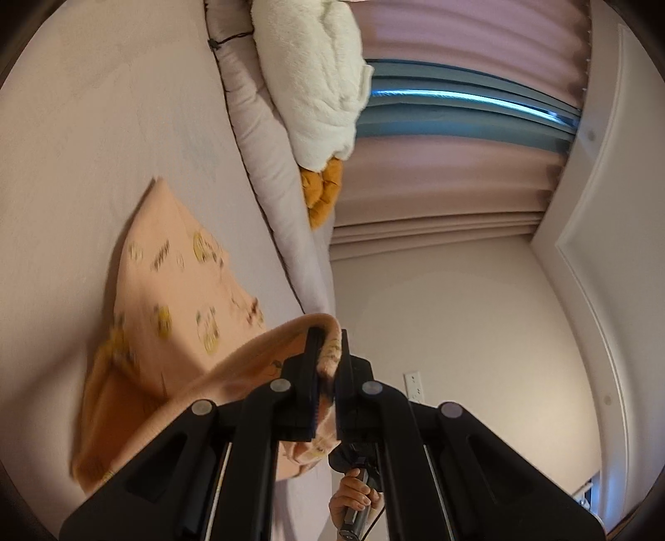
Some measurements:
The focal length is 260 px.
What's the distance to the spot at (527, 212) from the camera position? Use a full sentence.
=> Judging by eye, the spot at (527, 212) is 1.465 meters from the camera.
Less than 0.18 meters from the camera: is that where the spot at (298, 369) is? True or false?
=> true
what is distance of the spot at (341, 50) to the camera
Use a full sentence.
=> The spot at (341, 50) lies at roughly 0.237 meters from the camera.
